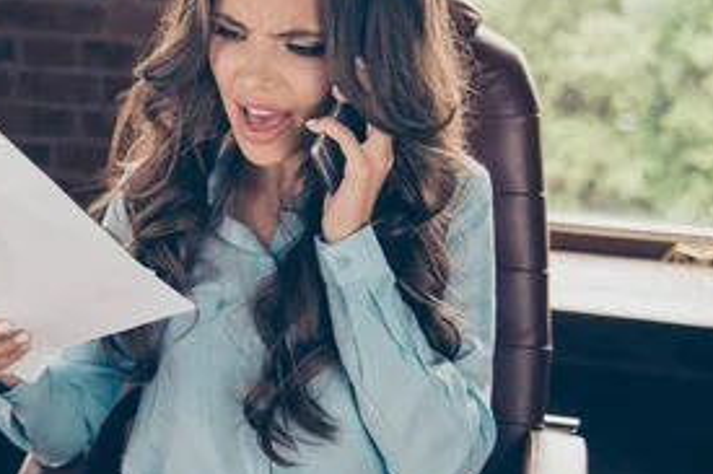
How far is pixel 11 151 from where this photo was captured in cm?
99

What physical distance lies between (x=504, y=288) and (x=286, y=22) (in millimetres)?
490

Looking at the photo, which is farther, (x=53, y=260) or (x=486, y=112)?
(x=486, y=112)

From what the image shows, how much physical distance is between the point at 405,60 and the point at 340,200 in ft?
0.57

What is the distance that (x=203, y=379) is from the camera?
1.46m

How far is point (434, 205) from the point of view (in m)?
1.48

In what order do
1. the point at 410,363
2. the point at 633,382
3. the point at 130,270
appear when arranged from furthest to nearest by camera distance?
the point at 633,382, the point at 410,363, the point at 130,270

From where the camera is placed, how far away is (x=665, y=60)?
2423mm

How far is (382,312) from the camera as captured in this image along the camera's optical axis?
4.40 ft

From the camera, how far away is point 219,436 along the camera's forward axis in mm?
1432

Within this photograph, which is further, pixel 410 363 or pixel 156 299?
pixel 410 363

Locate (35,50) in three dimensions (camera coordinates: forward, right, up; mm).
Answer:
(2472, -621, 362)

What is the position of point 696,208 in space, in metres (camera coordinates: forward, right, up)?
(2.47, 0.62, 0.05)

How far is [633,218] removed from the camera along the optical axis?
2.51 meters

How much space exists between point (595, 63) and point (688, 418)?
2.22 ft

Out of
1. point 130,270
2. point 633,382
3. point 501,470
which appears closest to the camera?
point 130,270

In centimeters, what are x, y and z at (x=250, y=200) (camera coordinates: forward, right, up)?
(156, -13, 4)

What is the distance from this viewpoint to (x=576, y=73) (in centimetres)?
245

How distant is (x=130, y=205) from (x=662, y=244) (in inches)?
48.8

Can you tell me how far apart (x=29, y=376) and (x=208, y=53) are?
0.48 meters

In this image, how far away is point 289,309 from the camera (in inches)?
57.1

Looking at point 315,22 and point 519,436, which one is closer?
point 315,22

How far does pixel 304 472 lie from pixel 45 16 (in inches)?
53.5
